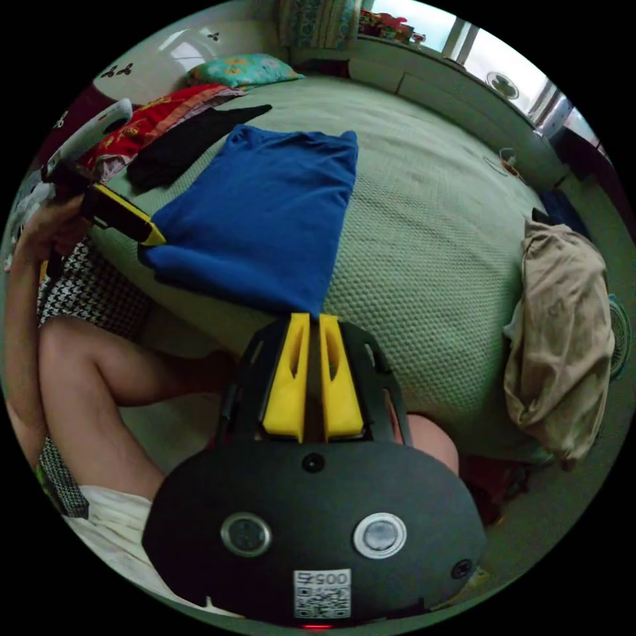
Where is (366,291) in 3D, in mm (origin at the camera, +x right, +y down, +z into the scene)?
(48, -32, 190)

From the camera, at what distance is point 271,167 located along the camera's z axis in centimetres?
21.4

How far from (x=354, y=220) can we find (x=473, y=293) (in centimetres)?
18.7

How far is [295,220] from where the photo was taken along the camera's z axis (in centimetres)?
19.7

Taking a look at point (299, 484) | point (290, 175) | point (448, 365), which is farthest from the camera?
point (290, 175)

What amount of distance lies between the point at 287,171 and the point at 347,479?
0.32 metres

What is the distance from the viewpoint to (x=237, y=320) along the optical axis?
18.8cm

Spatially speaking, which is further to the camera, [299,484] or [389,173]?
[389,173]

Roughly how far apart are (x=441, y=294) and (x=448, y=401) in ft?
0.41

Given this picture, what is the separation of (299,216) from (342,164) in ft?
0.46

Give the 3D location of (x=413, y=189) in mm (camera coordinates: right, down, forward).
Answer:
(155, -222, 240)

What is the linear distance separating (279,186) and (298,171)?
0.136 feet

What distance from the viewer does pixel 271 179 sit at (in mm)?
209

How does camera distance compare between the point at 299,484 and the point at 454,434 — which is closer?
the point at 299,484

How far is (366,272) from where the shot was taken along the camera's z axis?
195 mm

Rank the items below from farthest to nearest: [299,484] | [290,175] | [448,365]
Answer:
[290,175], [448,365], [299,484]

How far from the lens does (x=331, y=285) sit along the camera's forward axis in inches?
7.52

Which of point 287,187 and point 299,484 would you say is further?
point 287,187

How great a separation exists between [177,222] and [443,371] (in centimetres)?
37.8

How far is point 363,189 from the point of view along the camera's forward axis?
22.9 cm

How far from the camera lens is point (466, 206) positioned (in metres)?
0.24

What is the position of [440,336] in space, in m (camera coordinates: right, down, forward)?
(0.135, 0.015, 0.182)

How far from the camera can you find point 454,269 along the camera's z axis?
0.21 meters
